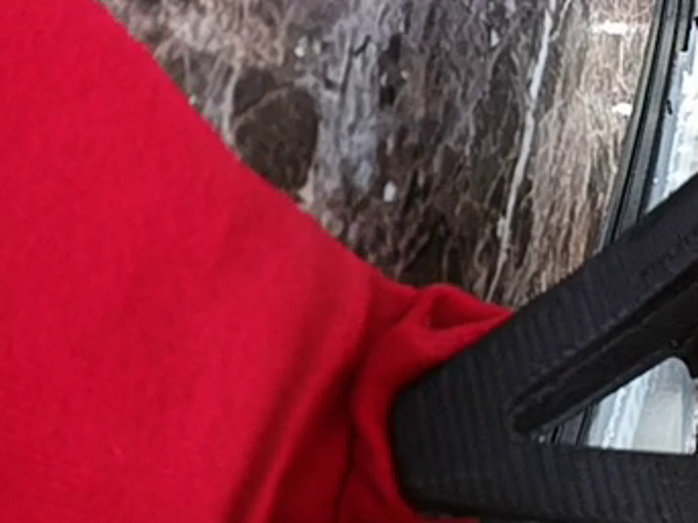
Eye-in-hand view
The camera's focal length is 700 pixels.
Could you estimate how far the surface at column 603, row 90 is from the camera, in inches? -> 7.9
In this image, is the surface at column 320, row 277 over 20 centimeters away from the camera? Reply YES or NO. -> NO.
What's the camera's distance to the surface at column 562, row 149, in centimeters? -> 17.0
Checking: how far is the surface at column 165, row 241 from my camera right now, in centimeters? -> 6.1
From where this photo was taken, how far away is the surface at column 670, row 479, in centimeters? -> 7.1
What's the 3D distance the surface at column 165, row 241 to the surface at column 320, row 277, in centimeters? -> 2.4
